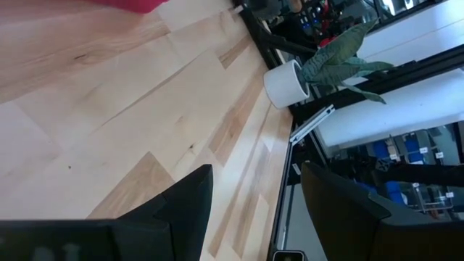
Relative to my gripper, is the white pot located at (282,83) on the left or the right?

right

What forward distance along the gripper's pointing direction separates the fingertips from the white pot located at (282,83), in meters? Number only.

0.435

